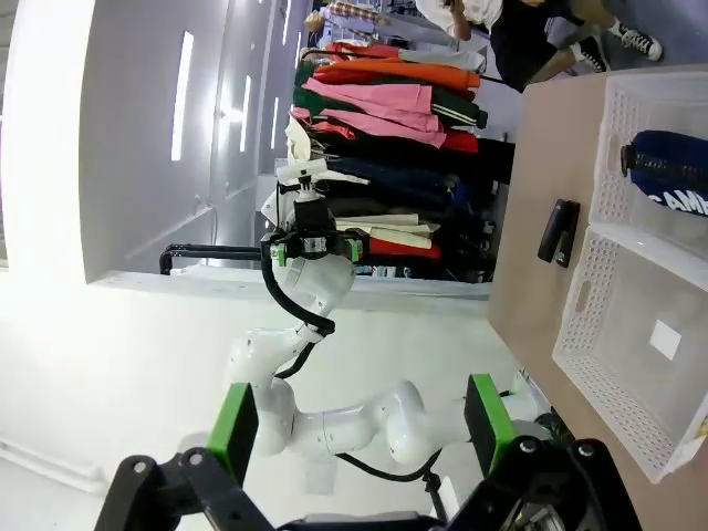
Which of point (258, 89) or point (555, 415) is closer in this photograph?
point (555, 415)

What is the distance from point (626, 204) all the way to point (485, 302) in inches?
69.74

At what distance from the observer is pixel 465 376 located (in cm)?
211.2

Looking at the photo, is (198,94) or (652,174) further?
(198,94)

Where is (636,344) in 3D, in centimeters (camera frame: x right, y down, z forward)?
(38.9, 10.0, 45.6)

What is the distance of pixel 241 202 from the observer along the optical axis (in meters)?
4.78

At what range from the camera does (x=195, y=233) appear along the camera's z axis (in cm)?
330.4

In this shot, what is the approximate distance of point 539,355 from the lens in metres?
0.73

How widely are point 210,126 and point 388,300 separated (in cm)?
249.8

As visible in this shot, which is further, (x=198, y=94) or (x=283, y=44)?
(x=283, y=44)

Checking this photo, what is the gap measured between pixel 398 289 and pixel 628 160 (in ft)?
6.16

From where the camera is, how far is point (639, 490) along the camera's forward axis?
38.5 centimetres

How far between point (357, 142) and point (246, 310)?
918 millimetres

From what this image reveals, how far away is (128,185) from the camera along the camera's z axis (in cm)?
213.0

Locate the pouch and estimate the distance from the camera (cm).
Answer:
(672, 166), 32.9 cm

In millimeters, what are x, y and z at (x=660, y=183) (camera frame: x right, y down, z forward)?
(341, -100, 349)

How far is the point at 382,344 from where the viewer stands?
2.01m

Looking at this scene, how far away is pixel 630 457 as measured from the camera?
426 millimetres

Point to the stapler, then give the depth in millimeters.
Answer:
(559,231), 633 millimeters
